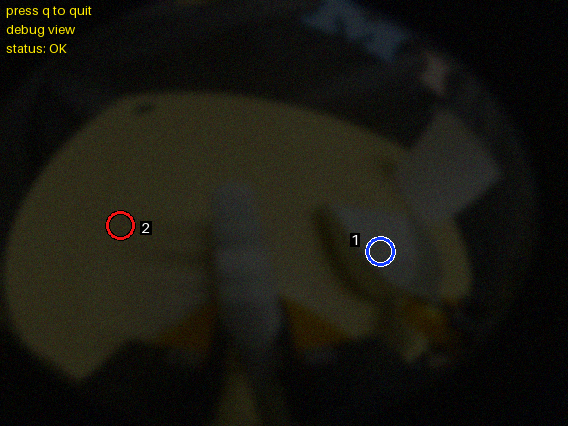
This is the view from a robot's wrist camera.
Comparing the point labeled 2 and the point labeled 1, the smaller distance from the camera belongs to the point labeled 2.
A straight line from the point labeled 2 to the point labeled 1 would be 0.353 metres long.
